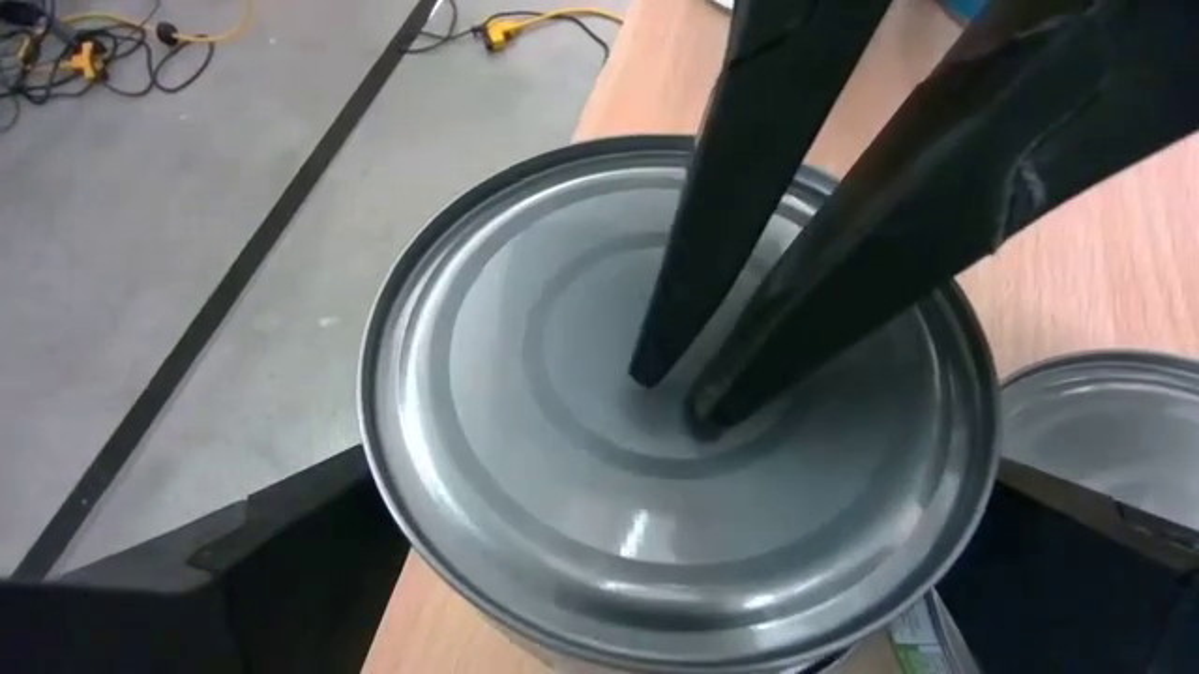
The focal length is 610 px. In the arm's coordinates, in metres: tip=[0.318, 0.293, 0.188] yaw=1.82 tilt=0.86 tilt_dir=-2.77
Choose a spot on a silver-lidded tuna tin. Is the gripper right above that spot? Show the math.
Silver-lidded tuna tin: at (664, 551)
Where the gripper would land: (660, 449)
Error right in the picture ≈ 0.001 m
Error up in the picture ≈ -0.023 m
Picture right, in the arm's axes = (cos(yaw), sin(yaw)) = (cos(1.82), sin(1.82)) = (-0.247, 0.969)
Picture up, in the arm's axes = (-sin(yaw), cos(yaw)) = (-0.969, -0.247)
Move = error right × picture right + error up × picture up = 0.001 × (-0.247, 0.969) + (-0.023) × (-0.969, -0.247) = (0.022, 0.007) m
Target = tip + move = (0.318, 0.293) + (0.022, 0.007) = (0.340, 0.300) m
Distance to move = √(0.022² + 0.007²) = 0.023 m
Lined up (within 0.02 m)? 0.023 ≥ 0.02, so no
